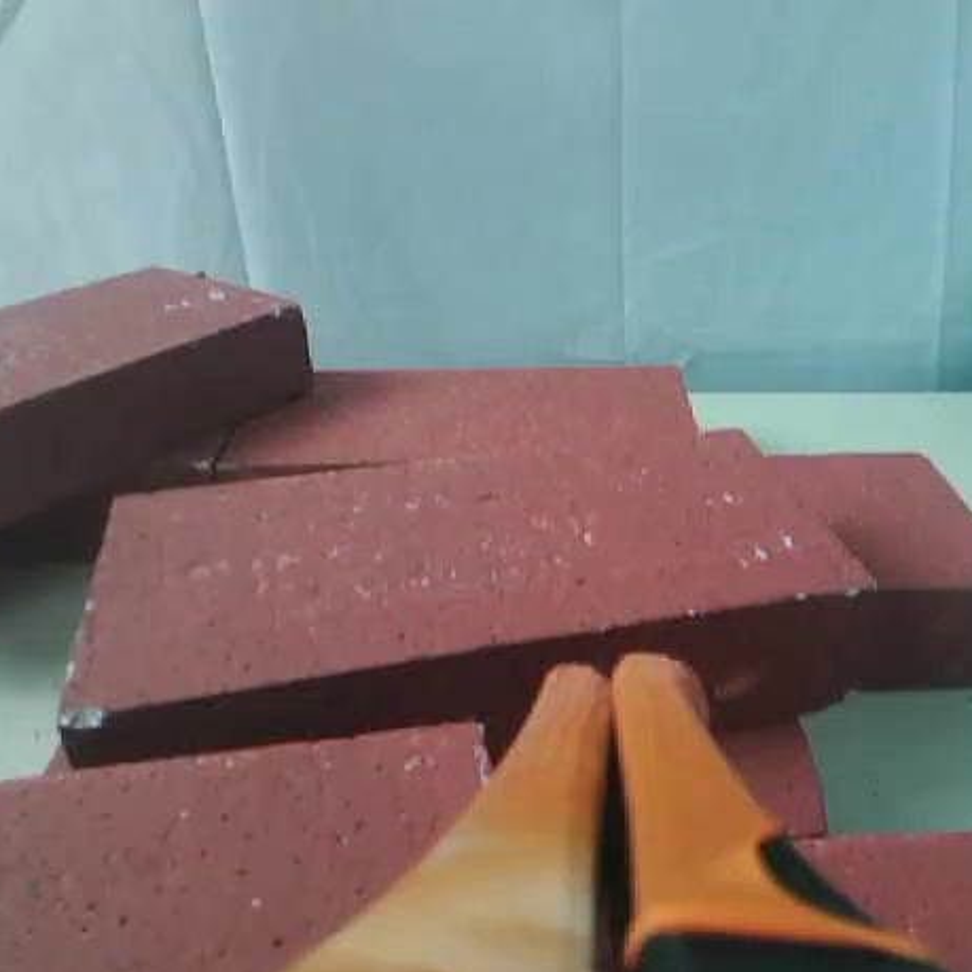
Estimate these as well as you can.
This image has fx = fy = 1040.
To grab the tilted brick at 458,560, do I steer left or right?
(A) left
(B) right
(A) left
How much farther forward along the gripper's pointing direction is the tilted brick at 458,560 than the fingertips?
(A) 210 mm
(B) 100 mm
(A) 210 mm
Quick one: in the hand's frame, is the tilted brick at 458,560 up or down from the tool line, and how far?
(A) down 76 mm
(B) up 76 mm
(A) down 76 mm
